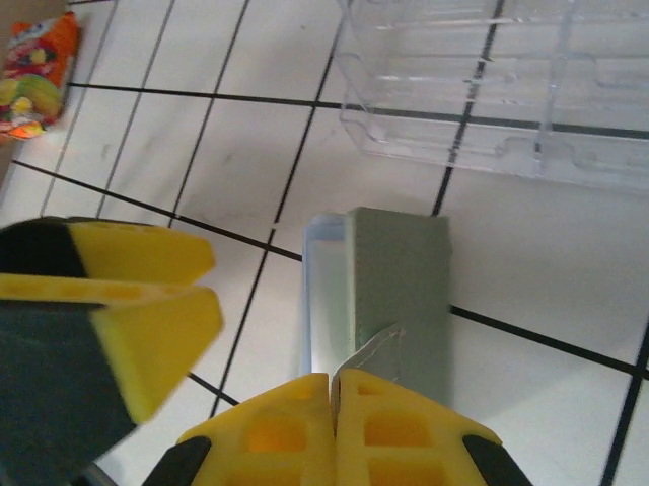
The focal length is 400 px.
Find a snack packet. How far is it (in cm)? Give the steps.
Location: (42, 48)
Endpoints: (21, 138), (49, 19)
Size in the image = √((49 - 21)² + (138 - 19)²) = 122 px
Physical size ≈ 12.9 cm
Distance from the camera = focal length · physical size / size in the image = 400 · 12.9 / 122 = 42.3 cm
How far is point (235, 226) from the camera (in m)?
0.278
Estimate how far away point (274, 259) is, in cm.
25.7
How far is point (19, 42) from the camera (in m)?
0.435
